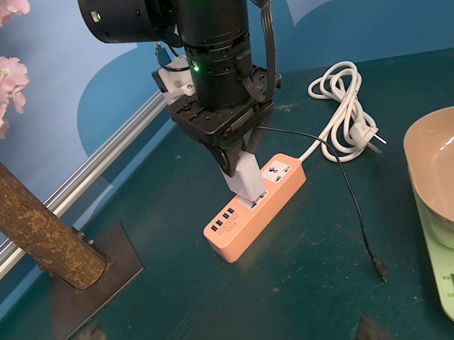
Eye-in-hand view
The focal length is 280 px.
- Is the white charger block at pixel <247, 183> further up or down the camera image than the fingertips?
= up
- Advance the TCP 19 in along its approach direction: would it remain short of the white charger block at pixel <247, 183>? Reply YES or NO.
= NO
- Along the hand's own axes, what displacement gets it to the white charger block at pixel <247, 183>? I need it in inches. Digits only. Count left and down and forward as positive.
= -0.8, 3.3, 8.9
